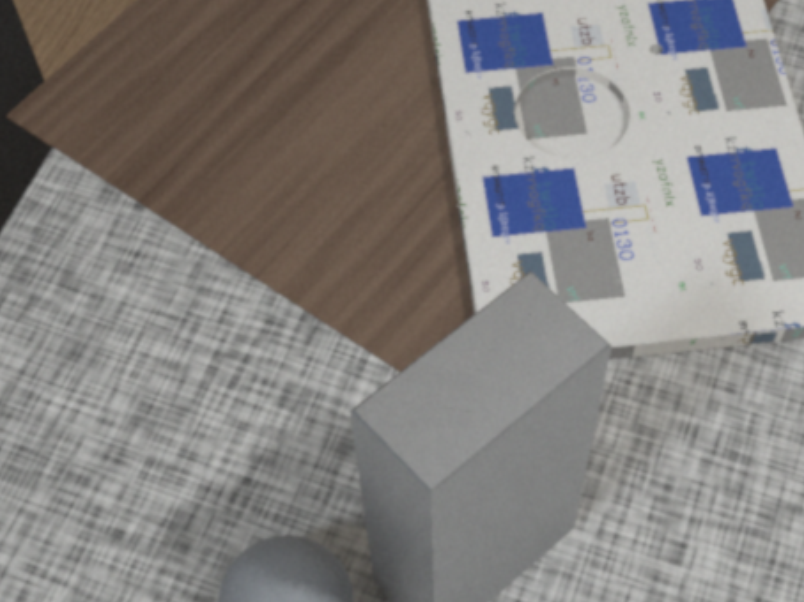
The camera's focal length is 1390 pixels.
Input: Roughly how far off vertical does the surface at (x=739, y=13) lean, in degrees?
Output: 90
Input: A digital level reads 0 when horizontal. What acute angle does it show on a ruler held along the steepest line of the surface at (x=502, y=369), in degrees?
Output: 0
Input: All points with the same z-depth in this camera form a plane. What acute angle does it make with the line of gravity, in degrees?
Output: 59
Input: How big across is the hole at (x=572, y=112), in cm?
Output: 5
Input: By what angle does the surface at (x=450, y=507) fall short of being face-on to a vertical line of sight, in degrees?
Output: 90
